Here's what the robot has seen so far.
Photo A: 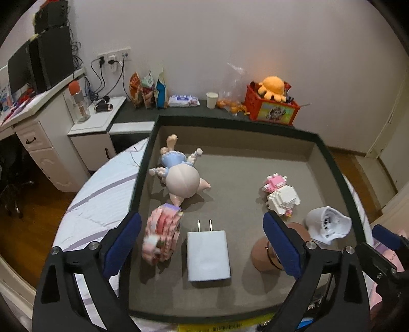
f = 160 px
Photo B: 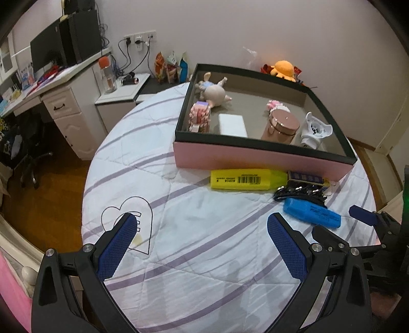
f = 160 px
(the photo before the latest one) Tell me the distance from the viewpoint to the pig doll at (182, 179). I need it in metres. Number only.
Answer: 0.169
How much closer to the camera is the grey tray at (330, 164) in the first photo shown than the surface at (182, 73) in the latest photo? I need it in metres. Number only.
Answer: 0.714
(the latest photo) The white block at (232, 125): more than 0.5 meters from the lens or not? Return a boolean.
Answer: False
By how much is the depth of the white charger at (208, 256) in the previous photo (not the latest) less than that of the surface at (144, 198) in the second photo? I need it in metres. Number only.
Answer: 0.043
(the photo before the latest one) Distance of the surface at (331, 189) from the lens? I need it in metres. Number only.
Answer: 0.191
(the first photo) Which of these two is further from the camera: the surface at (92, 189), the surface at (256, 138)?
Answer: surface at (256, 138)
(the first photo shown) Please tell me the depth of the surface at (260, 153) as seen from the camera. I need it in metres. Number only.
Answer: 0.254
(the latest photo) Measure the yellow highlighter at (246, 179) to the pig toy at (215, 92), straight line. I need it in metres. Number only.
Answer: 0.165
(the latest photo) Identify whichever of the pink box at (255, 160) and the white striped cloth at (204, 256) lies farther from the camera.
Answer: pink box
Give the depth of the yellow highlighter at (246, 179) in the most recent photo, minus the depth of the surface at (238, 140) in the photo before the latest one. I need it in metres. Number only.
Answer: -0.058
